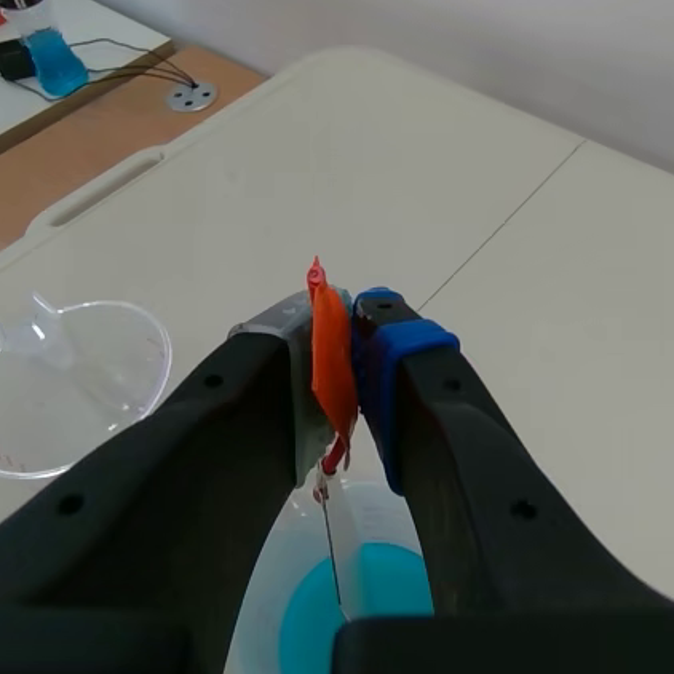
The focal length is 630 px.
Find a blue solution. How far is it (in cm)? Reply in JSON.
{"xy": [59, 67], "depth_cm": 91.0}
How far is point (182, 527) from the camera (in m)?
0.074
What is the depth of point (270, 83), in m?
0.560
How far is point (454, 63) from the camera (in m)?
0.717
